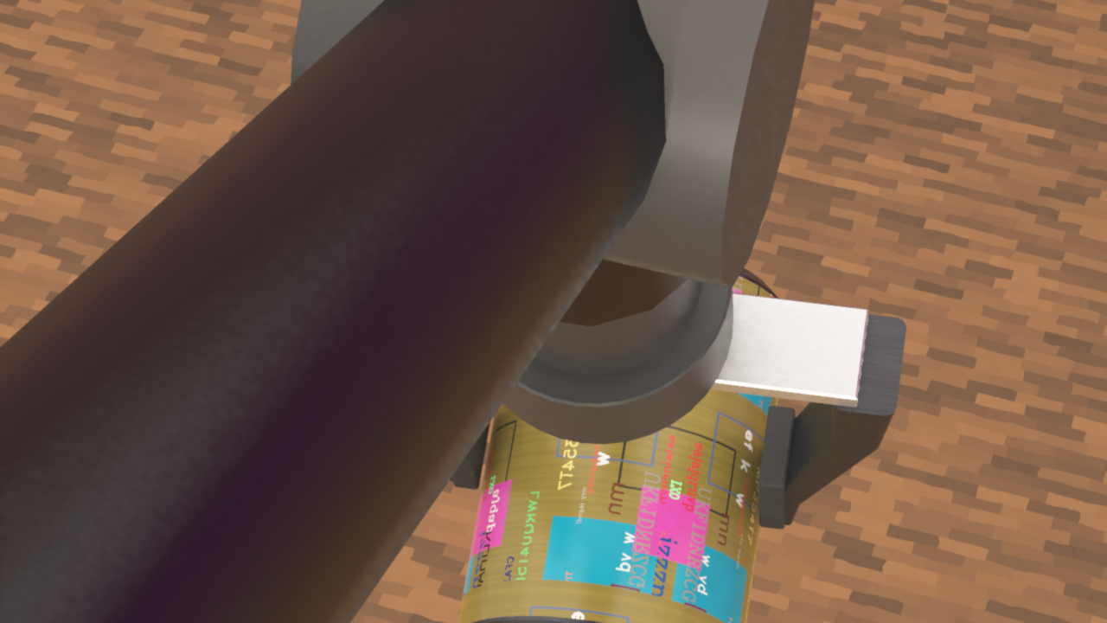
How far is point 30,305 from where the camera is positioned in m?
2.21

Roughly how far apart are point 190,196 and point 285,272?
0.03 meters

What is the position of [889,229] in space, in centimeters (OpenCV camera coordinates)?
(25.4, -6.2, 228.9)

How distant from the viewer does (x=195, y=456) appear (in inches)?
13.87

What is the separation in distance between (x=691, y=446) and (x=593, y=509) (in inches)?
1.22

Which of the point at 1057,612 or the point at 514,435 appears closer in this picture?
the point at 514,435

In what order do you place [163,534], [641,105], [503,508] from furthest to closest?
[503,508] → [641,105] → [163,534]

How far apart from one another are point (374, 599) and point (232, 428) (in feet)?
5.54

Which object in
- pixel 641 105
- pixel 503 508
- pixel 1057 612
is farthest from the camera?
pixel 1057 612

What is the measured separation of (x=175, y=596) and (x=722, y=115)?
0.709 ft

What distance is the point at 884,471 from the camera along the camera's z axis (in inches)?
83.66

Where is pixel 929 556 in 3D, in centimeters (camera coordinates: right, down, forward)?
(25.7, 16.8, 207.3)

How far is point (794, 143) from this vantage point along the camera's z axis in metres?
2.35

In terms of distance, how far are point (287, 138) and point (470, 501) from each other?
1670 millimetres

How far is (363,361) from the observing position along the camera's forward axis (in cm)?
39.3

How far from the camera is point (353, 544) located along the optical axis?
0.38m

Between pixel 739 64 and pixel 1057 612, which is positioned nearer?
pixel 739 64

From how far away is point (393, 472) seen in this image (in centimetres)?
39.4

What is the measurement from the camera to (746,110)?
0.53m

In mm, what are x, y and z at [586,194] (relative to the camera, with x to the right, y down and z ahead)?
(5, -19, 481)

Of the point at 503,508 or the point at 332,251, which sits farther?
the point at 503,508

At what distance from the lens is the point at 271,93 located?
93.53 inches
